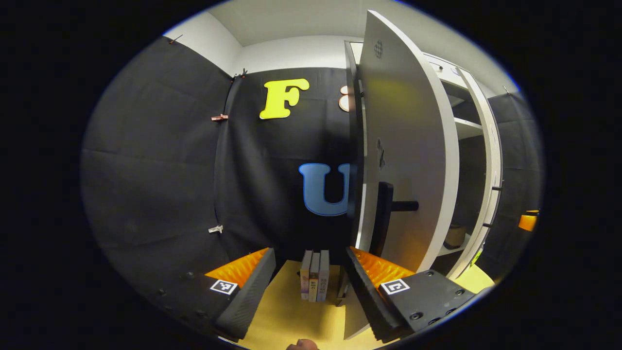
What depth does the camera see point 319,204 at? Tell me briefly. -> Point 319,204 lies at roughly 85.4 centimeters from the camera.
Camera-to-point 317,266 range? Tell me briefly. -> The z-distance from the camera to point 317,266 is 50.0 centimeters.
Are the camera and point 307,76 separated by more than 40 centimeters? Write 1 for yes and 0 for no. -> 1
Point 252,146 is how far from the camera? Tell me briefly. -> Along the camera's viewing axis, point 252,146 is 83.4 centimeters out.
